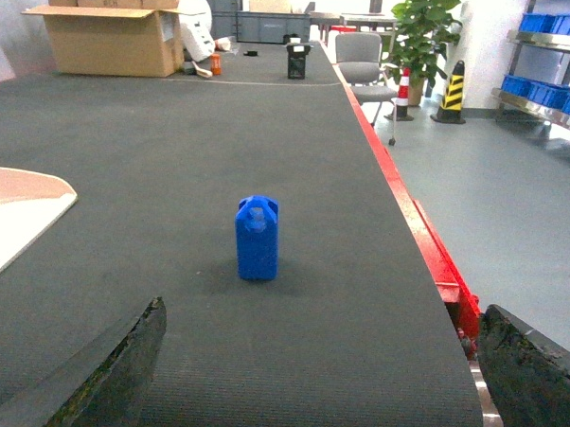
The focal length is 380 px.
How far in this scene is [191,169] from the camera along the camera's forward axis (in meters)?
0.75

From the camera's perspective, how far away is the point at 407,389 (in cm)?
34.0

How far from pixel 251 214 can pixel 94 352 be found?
0.35 m

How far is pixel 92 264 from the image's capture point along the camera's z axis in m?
0.48

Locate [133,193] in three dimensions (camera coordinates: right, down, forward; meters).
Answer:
(-0.262, -0.034, 0.654)

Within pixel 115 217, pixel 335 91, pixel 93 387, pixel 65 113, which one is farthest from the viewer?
pixel 335 91

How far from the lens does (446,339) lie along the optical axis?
15.17 inches

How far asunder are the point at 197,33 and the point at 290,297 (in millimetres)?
1939

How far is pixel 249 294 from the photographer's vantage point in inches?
17.15

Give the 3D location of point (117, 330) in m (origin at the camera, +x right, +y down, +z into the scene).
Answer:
(-0.037, 0.026, 0.083)

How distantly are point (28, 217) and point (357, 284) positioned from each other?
19.24 inches

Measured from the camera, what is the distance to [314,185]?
2.324 feet

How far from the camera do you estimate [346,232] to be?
560mm

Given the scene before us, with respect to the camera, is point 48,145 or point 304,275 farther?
point 48,145

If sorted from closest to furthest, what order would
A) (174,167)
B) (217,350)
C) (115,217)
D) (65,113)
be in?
1. (217,350)
2. (115,217)
3. (174,167)
4. (65,113)

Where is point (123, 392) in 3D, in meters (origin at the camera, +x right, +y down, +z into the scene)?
(-0.033, 0.037, 0.077)

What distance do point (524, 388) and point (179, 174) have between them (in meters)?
0.71

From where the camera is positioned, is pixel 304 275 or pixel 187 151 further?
pixel 187 151

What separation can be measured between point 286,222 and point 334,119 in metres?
0.61

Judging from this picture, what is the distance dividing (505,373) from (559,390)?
1.5cm

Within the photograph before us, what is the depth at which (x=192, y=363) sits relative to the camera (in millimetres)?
357

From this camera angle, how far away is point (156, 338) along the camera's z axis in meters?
0.10

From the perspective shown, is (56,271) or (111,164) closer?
(56,271)
